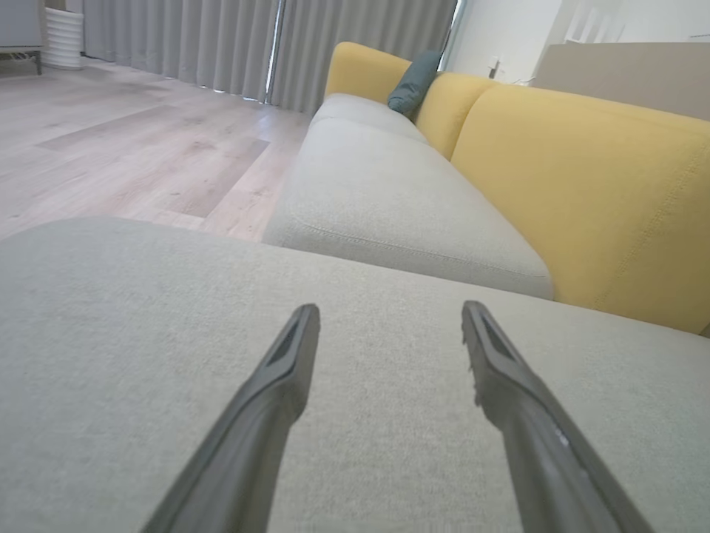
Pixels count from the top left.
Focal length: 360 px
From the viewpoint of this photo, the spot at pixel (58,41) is 2.5 meters away.
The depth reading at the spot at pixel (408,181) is 0.8 meters.
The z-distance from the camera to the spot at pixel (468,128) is 1.4 meters.
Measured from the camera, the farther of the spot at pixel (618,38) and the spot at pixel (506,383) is the spot at pixel (618,38).
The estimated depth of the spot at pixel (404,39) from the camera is 3.3 meters.
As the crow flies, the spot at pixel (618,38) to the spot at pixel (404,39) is 2.2 meters.
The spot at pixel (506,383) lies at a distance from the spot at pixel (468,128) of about 1.6 meters.
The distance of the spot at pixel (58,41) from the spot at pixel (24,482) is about 3.4 meters.
